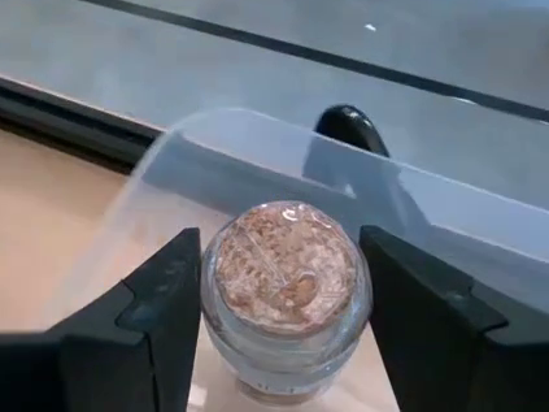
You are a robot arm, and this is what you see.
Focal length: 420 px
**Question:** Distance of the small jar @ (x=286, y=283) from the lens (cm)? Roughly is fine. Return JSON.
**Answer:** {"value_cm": 8}

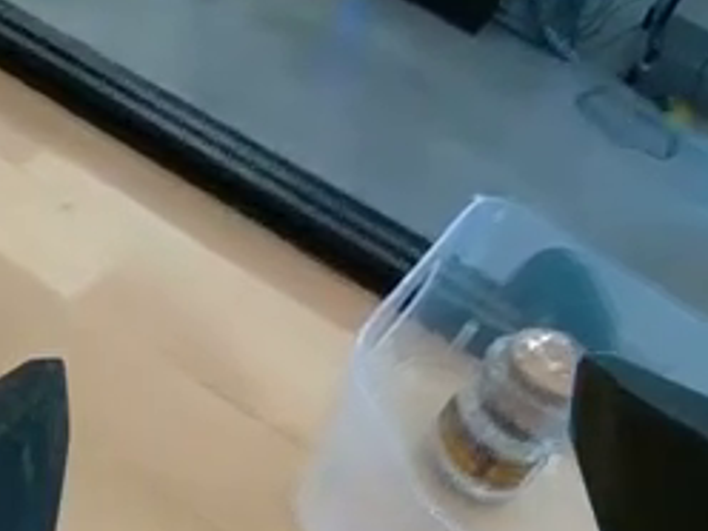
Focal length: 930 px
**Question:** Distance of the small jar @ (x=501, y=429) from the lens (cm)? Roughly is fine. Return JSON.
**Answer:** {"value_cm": 33}

